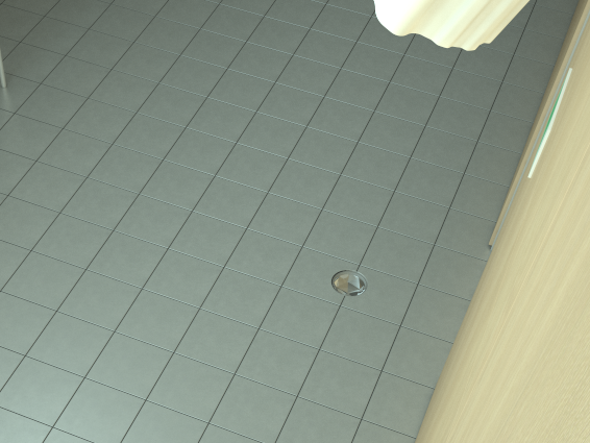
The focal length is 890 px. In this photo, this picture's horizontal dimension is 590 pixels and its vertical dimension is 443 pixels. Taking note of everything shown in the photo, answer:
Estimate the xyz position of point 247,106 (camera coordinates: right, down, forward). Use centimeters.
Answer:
(-30, -66, 585)

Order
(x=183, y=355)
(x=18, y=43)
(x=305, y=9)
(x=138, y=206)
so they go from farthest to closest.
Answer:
(x=305, y=9)
(x=18, y=43)
(x=138, y=206)
(x=183, y=355)

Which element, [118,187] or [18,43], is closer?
[118,187]

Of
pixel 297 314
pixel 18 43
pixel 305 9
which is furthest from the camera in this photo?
pixel 305 9

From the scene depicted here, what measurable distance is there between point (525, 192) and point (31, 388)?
8.14 ft

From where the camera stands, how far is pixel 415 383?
4.36 m

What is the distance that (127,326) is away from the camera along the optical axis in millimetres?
4420

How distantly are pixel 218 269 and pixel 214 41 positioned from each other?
2049 mm

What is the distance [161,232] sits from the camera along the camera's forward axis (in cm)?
495

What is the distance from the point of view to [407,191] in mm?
5415

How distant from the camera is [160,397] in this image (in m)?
4.11

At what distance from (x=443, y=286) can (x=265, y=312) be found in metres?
0.97

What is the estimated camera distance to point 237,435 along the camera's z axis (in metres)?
4.00

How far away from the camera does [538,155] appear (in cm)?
264

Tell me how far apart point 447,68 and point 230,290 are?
244 centimetres

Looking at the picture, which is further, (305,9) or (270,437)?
(305,9)

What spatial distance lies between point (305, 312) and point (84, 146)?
174 centimetres

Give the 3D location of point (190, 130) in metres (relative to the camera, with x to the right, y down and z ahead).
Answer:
(-0.63, -0.51, 5.62)

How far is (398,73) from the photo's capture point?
20.5ft

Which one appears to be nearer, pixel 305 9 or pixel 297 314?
pixel 297 314

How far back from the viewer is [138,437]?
393 cm

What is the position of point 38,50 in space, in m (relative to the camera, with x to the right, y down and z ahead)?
(-1.63, -1.05, 6.06)

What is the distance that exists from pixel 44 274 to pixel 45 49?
1.98 metres
